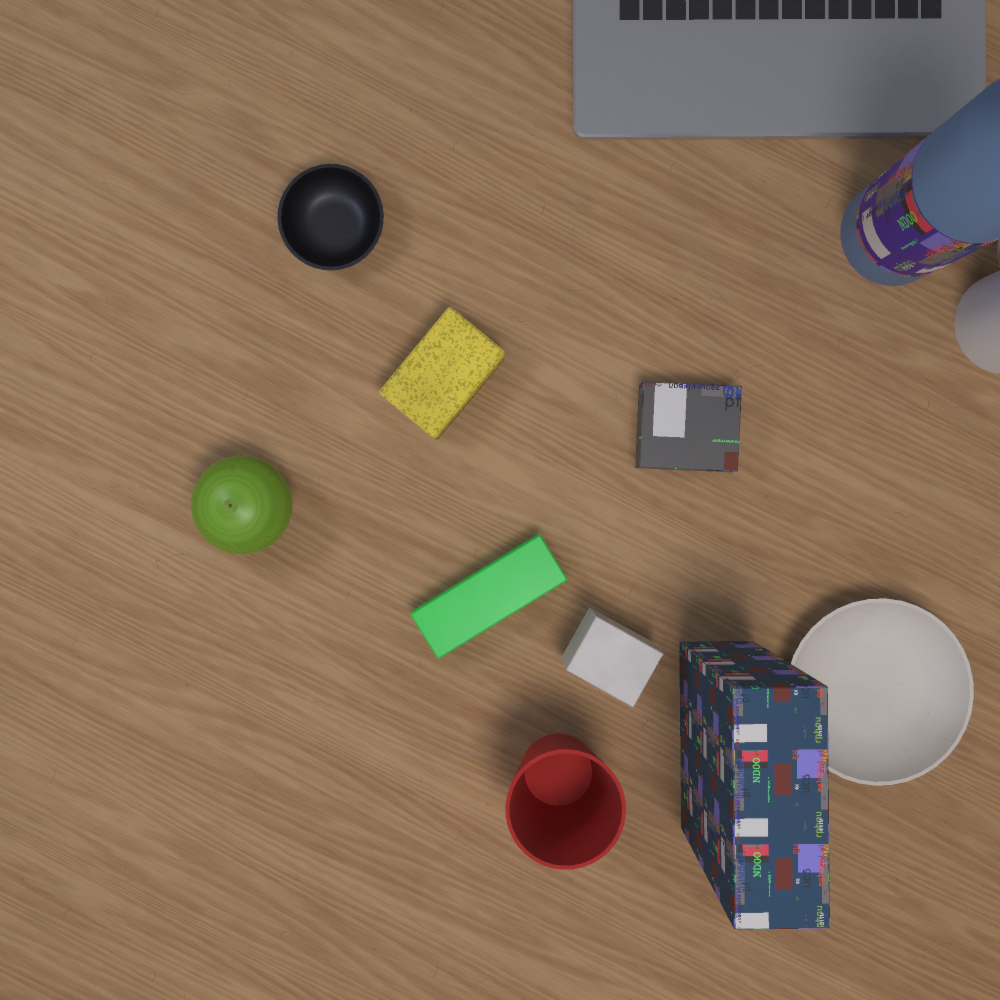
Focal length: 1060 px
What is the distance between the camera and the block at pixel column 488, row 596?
86.1 centimetres
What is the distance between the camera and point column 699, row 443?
85.7 centimetres
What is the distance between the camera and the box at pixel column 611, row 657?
82.3 centimetres
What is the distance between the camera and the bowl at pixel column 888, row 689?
88.3 centimetres
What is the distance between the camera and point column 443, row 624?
86.2 centimetres
